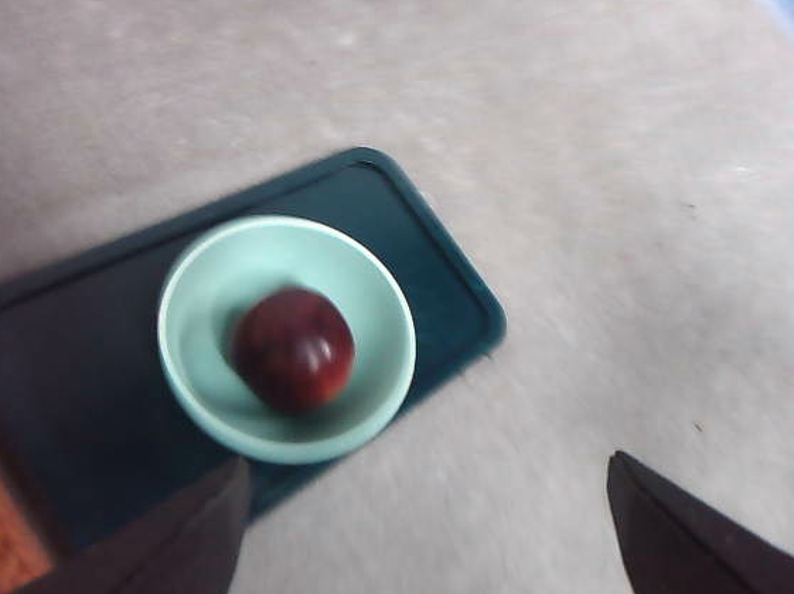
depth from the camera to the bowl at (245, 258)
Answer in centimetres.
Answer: It's roughly 33.4 centimetres from the lens.
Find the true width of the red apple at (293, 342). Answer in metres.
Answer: Close to 0.059 metres.
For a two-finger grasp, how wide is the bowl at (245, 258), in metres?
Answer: Just about 0.122 metres.
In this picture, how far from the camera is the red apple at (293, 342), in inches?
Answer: The red apple at (293, 342) sits about 12.0 inches away.
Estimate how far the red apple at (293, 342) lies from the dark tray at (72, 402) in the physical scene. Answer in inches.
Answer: About 4.3 inches apart.
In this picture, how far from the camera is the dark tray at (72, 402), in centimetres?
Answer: The dark tray at (72, 402) sits about 31.0 centimetres away.
